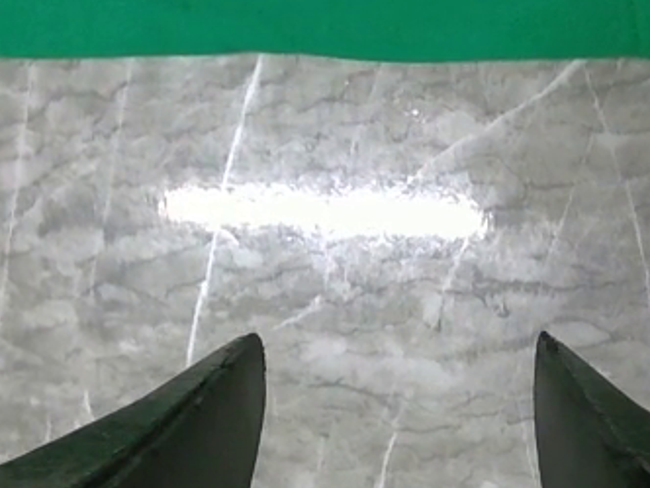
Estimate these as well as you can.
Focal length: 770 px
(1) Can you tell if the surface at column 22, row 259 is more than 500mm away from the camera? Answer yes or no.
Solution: no
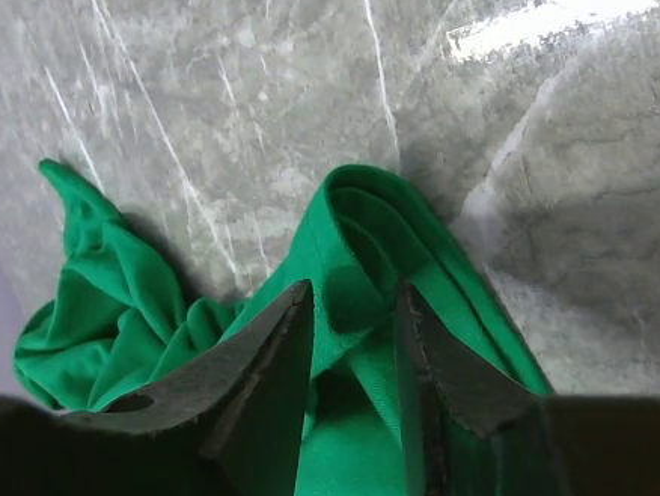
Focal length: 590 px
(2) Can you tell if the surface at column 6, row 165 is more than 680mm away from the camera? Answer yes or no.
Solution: no
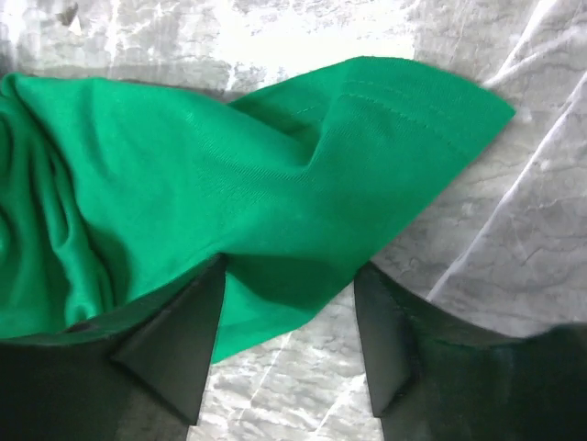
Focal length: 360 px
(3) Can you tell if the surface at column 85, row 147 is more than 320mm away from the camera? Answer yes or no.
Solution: no
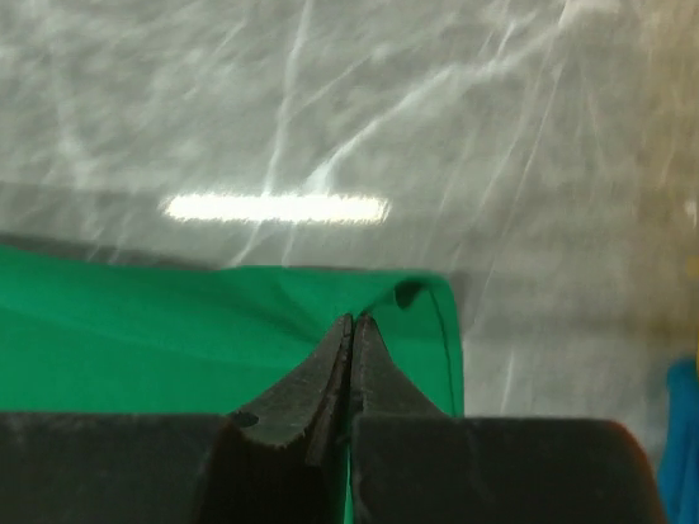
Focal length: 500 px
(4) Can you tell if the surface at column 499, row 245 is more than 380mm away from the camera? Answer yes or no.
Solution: no
